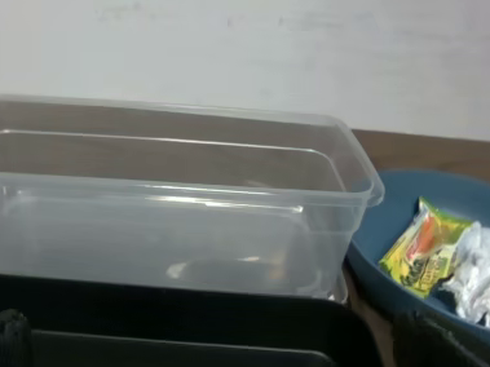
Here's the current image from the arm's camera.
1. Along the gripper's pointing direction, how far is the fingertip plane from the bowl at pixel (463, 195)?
11.2 in
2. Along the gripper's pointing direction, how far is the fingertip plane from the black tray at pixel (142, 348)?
5.0 in
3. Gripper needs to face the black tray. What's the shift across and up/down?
1.7 in left / 5.8 in down
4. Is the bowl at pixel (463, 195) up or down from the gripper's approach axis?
down
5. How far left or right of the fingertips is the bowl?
9.6 in right
